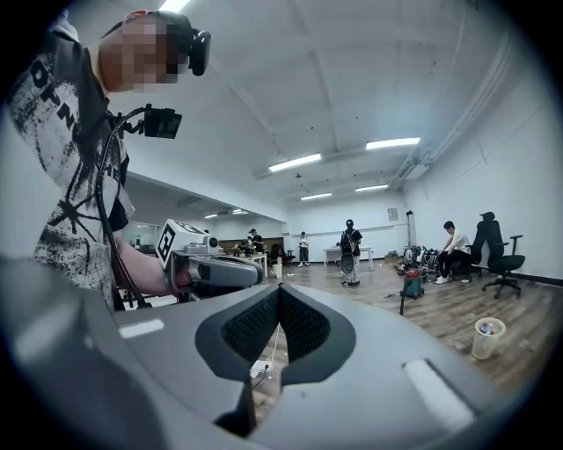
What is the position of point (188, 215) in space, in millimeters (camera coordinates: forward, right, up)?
(5722, -4541, 261)

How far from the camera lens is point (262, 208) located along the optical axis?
16.011 ft

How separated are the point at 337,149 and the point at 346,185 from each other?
76.07 inches

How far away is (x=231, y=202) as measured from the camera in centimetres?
363.1

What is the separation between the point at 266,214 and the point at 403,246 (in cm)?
598.5

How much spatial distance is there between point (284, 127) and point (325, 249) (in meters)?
4.762

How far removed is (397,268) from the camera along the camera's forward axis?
3108 mm

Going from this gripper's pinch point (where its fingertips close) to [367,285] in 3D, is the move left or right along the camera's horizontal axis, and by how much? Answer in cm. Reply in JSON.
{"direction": "right", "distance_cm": 197.8}

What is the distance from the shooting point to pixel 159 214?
4.572 meters

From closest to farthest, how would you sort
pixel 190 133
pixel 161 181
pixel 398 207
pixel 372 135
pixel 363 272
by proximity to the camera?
pixel 161 181 < pixel 190 133 < pixel 372 135 < pixel 363 272 < pixel 398 207

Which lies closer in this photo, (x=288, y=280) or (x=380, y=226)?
(x=288, y=280)

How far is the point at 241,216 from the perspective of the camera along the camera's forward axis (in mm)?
6239

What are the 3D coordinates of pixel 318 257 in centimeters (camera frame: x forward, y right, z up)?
(597.2, 169.0, -168.1)

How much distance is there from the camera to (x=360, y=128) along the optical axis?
2.660 metres

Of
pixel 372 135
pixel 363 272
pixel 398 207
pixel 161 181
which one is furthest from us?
pixel 398 207

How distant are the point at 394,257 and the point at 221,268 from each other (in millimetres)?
6424

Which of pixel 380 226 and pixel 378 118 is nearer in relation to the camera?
pixel 378 118

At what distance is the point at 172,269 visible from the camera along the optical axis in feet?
0.505

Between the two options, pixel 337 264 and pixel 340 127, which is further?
pixel 337 264

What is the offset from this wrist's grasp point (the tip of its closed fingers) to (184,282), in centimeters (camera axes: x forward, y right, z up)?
(5.2, -13.5, -3.7)

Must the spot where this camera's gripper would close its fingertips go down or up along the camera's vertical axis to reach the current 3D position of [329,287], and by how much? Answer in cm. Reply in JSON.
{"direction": "down", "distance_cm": 151.6}

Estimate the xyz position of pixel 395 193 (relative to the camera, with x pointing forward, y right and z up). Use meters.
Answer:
(4.840, 5.100, 1.229)

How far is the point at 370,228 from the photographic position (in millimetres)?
5207

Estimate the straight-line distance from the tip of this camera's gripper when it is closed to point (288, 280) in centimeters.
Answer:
400.5

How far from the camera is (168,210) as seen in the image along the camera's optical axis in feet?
16.164

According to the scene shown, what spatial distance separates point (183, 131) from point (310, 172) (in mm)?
4012

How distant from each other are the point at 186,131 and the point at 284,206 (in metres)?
4.885
